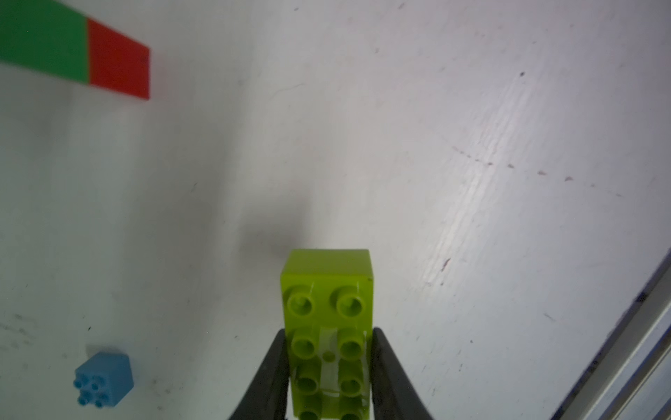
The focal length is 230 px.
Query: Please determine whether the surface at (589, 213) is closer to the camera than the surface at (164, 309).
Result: yes
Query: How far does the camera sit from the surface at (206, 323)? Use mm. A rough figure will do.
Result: 194 mm
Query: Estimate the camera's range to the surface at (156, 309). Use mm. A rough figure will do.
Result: 198 mm
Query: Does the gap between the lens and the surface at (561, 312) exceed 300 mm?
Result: no
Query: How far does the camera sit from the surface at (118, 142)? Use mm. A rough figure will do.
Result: 174 mm
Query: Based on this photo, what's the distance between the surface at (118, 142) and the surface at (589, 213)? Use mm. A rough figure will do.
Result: 322 mm
